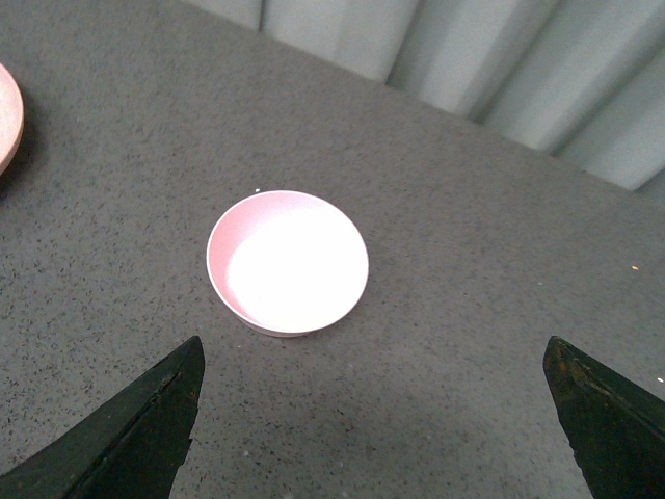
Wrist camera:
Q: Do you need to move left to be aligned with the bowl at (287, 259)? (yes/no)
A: yes
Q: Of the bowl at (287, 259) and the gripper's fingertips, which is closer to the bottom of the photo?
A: The gripper's fingertips.
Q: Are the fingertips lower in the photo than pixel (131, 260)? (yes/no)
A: Yes.
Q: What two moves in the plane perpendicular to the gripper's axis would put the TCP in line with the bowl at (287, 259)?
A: 0.049 m left and 0.116 m down.
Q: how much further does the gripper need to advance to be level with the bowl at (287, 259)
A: 0.237 m.
